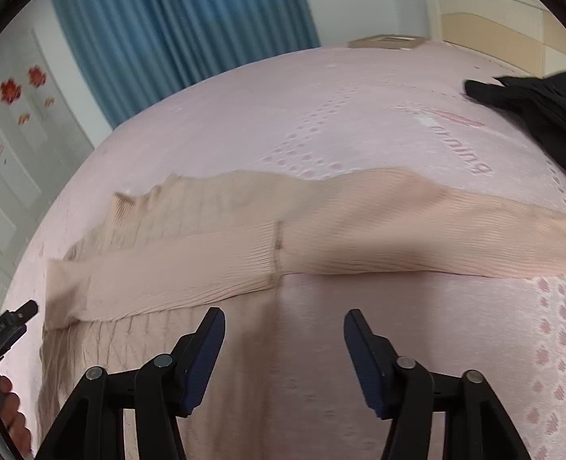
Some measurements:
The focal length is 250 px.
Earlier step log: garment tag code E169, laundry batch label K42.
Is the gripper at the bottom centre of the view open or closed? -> The gripper is open.
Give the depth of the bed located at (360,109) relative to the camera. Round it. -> The depth is 39 centimetres.
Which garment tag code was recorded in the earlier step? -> E169
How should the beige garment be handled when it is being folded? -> Grip an edge and move it gently.
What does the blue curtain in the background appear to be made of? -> Woven fabric.
